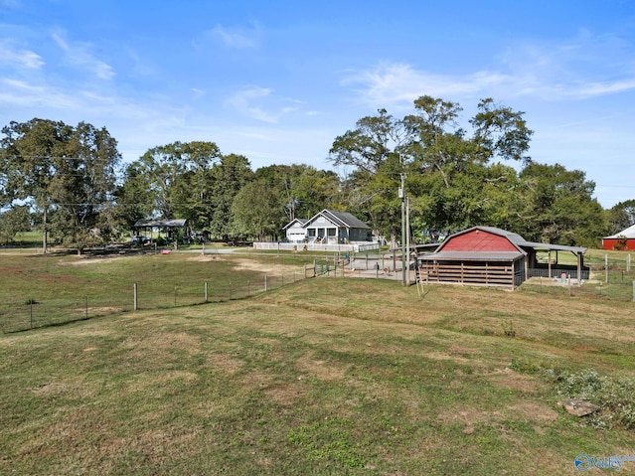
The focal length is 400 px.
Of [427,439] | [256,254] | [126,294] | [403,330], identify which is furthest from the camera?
[256,254]

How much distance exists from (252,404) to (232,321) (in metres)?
9.23

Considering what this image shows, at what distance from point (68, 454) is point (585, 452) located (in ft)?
31.3

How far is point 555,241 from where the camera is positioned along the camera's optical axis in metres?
65.3

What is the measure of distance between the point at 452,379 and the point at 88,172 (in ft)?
216

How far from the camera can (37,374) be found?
11.5 meters

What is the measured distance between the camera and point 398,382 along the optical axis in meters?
10.9

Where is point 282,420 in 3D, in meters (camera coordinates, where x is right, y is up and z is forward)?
(-0.76, -3.99, 8.80)

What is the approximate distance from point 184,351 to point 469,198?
142 feet

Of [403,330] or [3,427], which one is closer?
[3,427]

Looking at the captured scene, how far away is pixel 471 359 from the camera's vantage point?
12865mm

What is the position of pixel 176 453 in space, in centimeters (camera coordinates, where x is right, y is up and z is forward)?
(-261, -399, 747)

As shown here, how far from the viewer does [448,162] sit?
55.2 meters

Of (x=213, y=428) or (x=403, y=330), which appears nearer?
(x=213, y=428)

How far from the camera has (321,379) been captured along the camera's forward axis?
36.9ft

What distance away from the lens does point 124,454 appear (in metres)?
7.42

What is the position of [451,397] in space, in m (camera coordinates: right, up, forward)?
(3.29, -3.93, 9.91)

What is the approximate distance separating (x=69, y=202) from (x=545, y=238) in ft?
245

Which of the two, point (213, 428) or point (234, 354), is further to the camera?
point (234, 354)

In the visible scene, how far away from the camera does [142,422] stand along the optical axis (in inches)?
340

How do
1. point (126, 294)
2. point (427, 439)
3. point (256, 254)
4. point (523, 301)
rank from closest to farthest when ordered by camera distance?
point (427, 439) → point (523, 301) → point (126, 294) → point (256, 254)

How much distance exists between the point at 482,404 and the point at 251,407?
17.8ft

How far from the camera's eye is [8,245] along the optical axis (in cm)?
7680
